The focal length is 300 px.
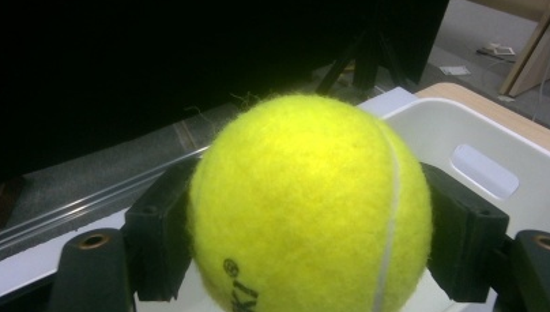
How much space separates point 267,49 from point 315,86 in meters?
0.397

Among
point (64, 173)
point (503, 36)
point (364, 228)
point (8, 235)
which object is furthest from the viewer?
point (503, 36)

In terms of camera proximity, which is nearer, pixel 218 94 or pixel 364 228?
pixel 364 228

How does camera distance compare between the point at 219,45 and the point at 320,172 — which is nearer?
the point at 320,172

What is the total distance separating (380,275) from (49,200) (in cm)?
138.4

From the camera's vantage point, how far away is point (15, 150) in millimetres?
973

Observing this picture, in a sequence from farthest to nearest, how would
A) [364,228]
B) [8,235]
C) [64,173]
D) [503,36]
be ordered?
1. [503,36]
2. [64,173]
3. [8,235]
4. [364,228]

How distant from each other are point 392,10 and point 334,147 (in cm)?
136.1

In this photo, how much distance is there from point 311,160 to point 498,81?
187.3 centimetres

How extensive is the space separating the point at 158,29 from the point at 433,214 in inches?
40.72

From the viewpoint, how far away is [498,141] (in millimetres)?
172

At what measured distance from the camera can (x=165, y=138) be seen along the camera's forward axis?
1.324 metres

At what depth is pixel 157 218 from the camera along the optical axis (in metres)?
0.067

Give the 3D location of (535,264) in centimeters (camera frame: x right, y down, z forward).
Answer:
(5.0, 2.1, 5.6)

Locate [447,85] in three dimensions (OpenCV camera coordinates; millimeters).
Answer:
(238, -98, 407)

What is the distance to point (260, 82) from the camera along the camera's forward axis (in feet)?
4.172

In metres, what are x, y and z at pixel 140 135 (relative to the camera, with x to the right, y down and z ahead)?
(-0.527, -0.080, 1.159)

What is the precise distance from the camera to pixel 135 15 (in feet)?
2.883

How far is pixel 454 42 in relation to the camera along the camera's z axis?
181.1cm

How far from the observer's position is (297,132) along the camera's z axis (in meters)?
0.067

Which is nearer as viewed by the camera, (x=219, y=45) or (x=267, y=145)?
(x=267, y=145)

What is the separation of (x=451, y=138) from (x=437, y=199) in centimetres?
13.9

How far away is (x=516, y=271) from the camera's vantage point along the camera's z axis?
0.060 metres
